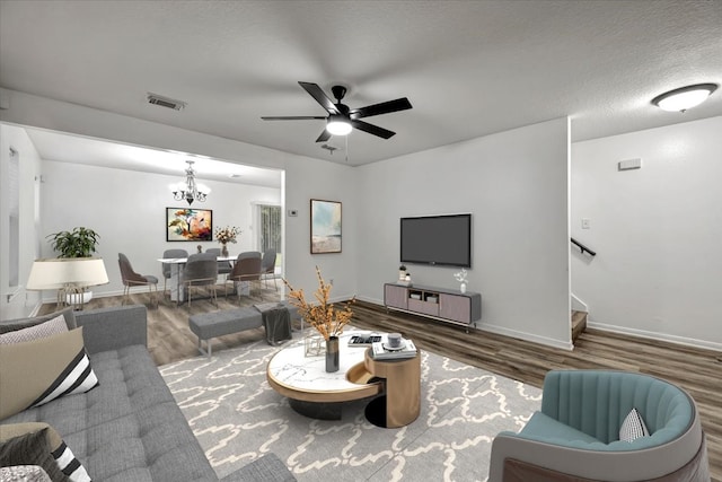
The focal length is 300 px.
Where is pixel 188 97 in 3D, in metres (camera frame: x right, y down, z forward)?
(-1.68, -1.40, 2.96)

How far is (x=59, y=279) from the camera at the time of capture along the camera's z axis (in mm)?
2178

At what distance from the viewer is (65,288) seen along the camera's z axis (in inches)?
92.4

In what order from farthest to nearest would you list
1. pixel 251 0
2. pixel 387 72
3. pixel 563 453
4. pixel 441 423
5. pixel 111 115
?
pixel 111 115 > pixel 387 72 > pixel 441 423 > pixel 251 0 > pixel 563 453

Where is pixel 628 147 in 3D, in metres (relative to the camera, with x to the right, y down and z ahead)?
(3.42, -1.19, 3.87)

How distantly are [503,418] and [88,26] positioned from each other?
3845 millimetres

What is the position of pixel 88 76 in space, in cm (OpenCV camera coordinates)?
(-230, -139, 257)

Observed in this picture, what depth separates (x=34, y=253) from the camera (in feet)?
16.0

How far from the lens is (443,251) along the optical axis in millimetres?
4586

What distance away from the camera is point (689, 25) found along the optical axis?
6.31 ft

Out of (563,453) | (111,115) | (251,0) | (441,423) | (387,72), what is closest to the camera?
(563,453)

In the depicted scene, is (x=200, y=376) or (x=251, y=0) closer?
(x=251, y=0)

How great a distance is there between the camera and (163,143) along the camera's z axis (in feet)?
12.0

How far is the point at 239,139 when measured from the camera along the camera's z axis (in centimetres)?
427

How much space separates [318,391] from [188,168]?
5682 mm

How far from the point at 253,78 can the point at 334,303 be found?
401cm

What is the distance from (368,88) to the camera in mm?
2734

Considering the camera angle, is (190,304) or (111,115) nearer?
(111,115)

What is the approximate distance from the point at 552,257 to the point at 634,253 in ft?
4.16

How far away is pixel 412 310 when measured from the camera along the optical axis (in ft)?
15.0

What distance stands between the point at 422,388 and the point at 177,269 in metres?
4.90

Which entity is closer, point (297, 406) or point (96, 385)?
point (96, 385)

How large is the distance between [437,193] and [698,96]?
2752mm
